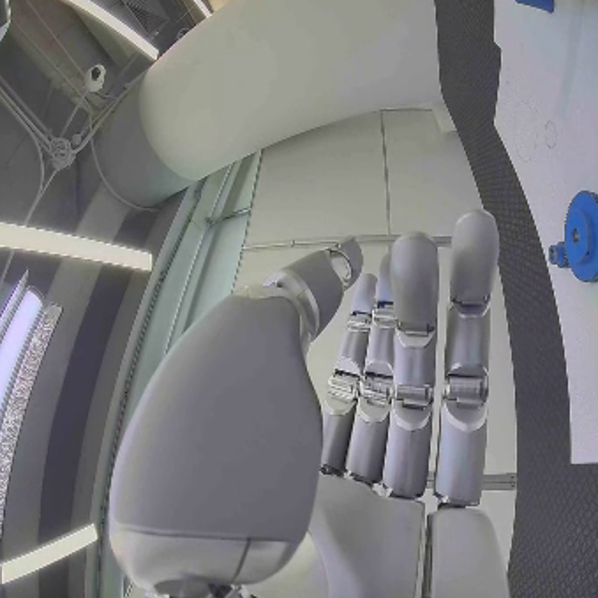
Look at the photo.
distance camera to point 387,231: 44 in.
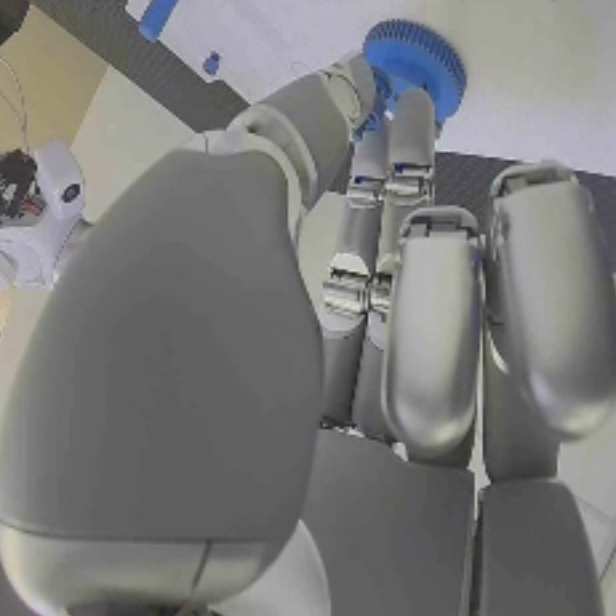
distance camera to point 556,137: 6 in.
